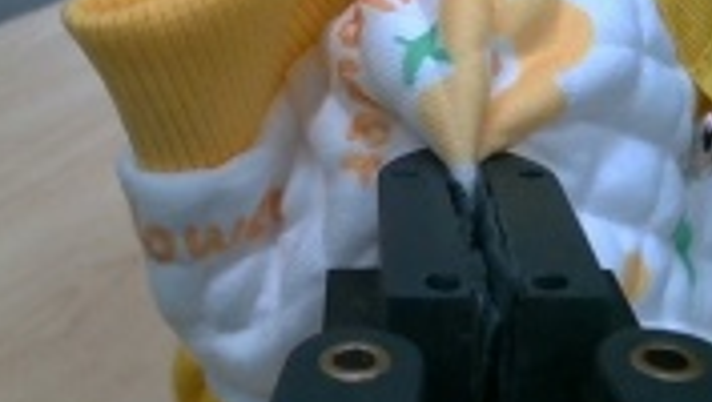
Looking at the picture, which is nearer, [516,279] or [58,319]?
[516,279]

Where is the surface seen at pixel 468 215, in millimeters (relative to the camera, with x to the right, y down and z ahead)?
(13, 2, 98)

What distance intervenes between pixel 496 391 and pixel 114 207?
0.301m

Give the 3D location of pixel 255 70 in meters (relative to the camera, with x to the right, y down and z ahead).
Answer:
(-0.013, -0.017, 0.112)

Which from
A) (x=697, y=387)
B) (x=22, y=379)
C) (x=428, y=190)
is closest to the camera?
(x=697, y=387)

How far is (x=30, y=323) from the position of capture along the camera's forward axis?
1.047 ft

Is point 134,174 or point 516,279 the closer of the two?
point 516,279

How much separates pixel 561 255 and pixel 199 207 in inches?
2.07

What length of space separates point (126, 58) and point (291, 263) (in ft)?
0.120

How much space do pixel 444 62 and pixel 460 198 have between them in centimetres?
1.7

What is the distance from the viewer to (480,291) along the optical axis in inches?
3.18

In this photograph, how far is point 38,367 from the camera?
0.306 meters

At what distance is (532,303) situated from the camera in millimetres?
75

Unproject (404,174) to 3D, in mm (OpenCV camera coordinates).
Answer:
(6, -3, 99)

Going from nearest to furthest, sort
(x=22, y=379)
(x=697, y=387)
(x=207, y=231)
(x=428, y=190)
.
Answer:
(x=697, y=387) → (x=428, y=190) → (x=207, y=231) → (x=22, y=379)

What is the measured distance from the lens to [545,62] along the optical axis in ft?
0.352

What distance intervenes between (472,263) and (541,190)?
13 mm

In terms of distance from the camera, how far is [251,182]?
0.118 metres

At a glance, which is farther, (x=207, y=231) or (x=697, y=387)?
(x=207, y=231)

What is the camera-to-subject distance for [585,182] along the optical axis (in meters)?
0.111

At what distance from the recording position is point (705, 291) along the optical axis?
5.43 inches

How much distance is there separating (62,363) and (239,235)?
0.697 ft

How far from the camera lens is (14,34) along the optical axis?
447mm
